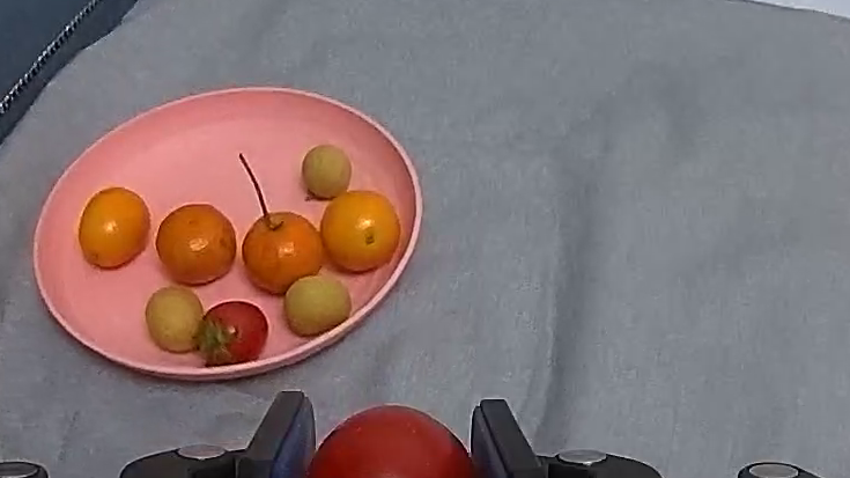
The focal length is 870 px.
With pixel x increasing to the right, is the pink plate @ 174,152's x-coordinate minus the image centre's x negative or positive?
negative
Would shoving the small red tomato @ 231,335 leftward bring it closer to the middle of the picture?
no
